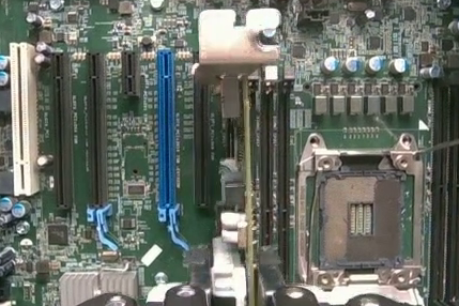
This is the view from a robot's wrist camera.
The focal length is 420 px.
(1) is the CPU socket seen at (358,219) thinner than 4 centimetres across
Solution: no
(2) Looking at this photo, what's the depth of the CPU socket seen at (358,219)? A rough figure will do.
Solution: 25 centimetres
